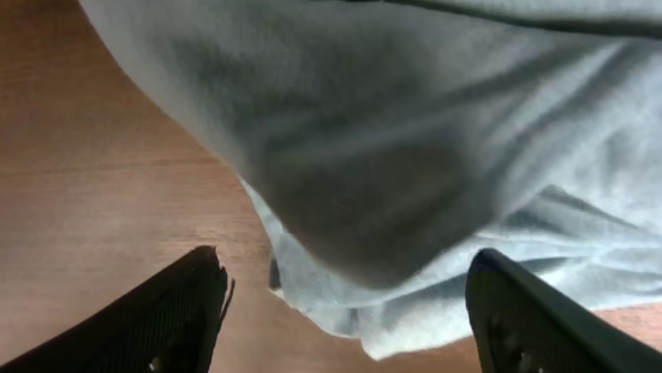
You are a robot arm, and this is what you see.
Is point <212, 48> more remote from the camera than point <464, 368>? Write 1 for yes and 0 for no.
0

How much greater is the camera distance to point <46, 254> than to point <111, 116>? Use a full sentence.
Point <46, 254> is farther from the camera than point <111, 116> by 57 mm.

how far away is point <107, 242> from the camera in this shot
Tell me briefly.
The picture puts point <107, 242> at a depth of 216 mm.

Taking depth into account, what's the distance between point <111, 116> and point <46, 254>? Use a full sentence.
The direct distance between point <111, 116> and point <46, 254> works out to 115 mm.

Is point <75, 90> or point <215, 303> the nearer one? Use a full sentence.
When point <75, 90> and point <215, 303> are compared by distance to the camera, the closer is point <215, 303>.

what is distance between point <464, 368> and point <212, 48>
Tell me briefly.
Point <464, 368> and point <212, 48> are 182 mm apart.

